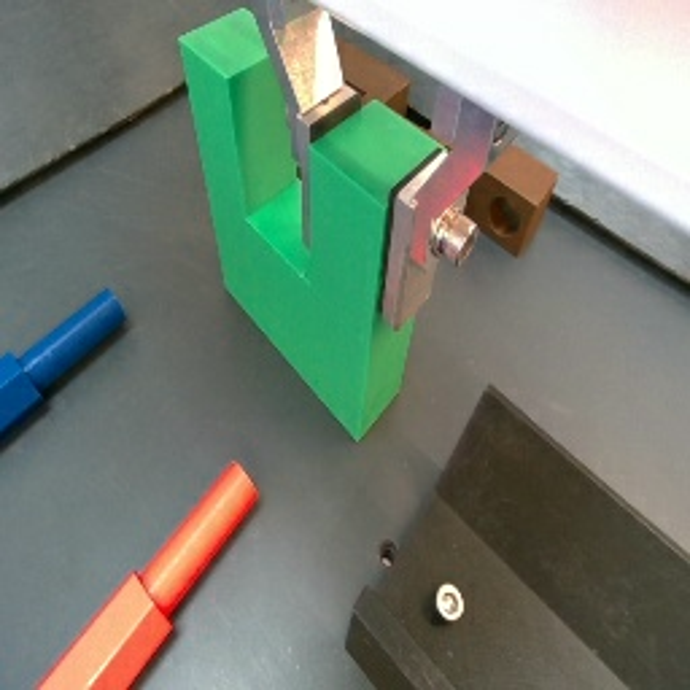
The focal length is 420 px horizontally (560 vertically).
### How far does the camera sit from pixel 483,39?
0.069 m

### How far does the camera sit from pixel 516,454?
0.159 m

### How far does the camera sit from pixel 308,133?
0.132 m

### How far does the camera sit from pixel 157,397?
0.199 m

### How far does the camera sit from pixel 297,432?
0.193 m

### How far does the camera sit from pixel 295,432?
0.193 m

